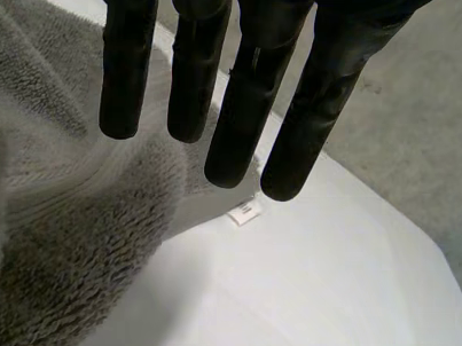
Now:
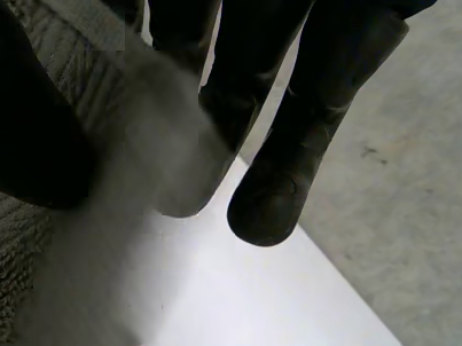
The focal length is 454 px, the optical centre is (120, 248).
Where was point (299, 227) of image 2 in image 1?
[324, 155]
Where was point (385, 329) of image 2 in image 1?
[402, 214]
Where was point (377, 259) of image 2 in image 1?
[386, 164]
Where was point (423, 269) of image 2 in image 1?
[421, 164]
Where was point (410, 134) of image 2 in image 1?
[395, 66]
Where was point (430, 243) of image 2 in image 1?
[423, 143]
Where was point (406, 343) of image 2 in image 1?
[418, 222]
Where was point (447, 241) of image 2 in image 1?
[435, 139]
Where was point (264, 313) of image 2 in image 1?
[331, 202]
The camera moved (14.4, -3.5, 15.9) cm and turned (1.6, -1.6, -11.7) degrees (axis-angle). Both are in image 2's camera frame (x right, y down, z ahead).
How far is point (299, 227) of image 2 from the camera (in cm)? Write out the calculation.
Match in image 1: (324, 155)
Lens distortion: small
Corrected for the turn = (324, 155) rotated by (-1.6, 1.6, 11.7) degrees = (352, 212)
Shift in x = 352 - 299 = 53 px
Pixels from centre = 352 - 120 = 232 px
Depth = (focal length × move right - pixels from centre × move ahead) / shift = (454 × 14.4 - 232 × 15.9) / 53 = (6537.6 - 3688.8) / 53 = 2848.8 / 53 = 53.8 cm
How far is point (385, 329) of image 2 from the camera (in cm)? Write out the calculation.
Match in image 1: (402, 214)
Lens distortion: small
Corrected for the turn = (402, 214) rotated by (-1.6, 1.6, 11.7) degrees = (420, 286)
Shift in y = 286 - 329 = -43 px
Pixels from centre = 286 - 248 = 38 px
Depth = (focal length × move down - pixels from centre × move ahead) / shift = (454 × (-3.5) - 38 × 15.9) / (-43) = (-1589 - 604.2) / (-43) = -2193.2 / (-43) = 51.0 cm
